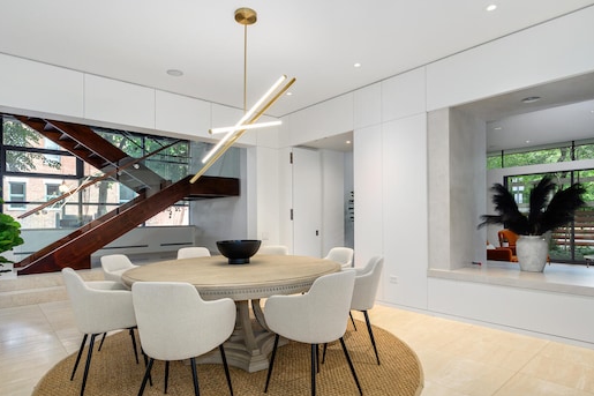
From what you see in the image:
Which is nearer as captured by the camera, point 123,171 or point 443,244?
point 443,244

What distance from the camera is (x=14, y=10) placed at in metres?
3.04

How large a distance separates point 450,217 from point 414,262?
2.29 ft

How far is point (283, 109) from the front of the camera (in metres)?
5.91

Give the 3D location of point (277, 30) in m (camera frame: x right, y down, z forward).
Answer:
(-0.20, -1.63, 3.47)

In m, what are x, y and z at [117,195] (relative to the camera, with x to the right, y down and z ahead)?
(-3.73, -0.04, 7.13)

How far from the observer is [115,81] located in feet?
14.9

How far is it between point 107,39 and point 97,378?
3.16 meters

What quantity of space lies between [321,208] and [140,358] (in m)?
4.15

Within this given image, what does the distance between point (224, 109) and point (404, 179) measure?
3.03 meters

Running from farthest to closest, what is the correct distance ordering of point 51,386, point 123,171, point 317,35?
point 123,171 > point 317,35 > point 51,386

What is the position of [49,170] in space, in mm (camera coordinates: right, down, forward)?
(-5812, -642, 8044)

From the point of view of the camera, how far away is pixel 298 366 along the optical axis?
273cm

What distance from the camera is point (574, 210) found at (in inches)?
146

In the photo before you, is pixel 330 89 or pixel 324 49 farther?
pixel 330 89

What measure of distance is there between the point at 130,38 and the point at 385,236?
372 centimetres

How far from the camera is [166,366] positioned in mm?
2342

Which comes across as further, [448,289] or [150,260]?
[150,260]

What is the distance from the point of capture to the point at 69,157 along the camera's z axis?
8406 mm

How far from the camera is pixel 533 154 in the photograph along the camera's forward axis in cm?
892

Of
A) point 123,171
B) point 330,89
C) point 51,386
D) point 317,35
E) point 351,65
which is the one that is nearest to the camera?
point 51,386

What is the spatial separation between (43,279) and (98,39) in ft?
12.7

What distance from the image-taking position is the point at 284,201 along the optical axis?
6165 millimetres
